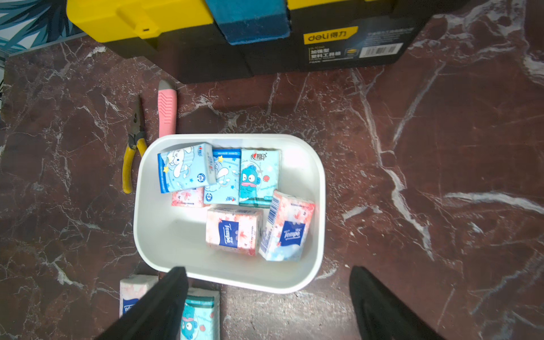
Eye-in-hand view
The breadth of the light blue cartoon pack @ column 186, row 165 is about 51 mm.
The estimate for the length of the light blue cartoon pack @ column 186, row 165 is 76 mm.
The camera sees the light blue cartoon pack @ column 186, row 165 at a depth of 252 mm.
